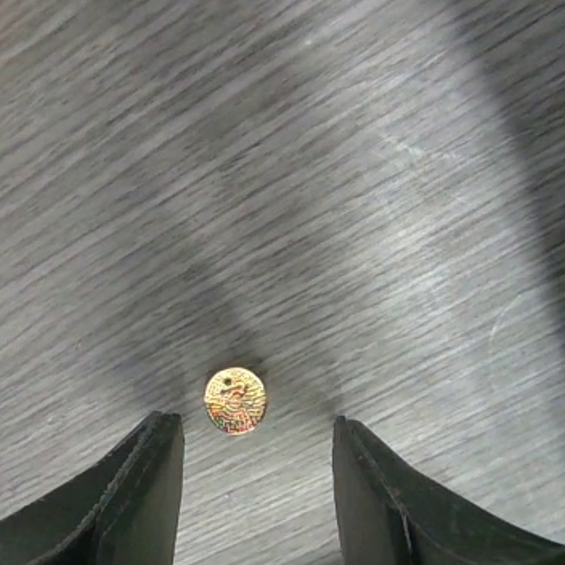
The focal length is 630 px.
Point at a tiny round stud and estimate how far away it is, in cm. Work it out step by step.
Location: (233, 394)
Opposite edges: (235, 368), (235, 434)
Size in the image = 434 − 368 = 66 px
Actual size ≈ 1.6 cm
Depth = focal length × actual size ÷ size in the image = 630 × 1.6 ÷ 66 = 15.3 cm
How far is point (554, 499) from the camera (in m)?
0.169
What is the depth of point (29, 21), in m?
0.116
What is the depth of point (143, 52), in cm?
11.9
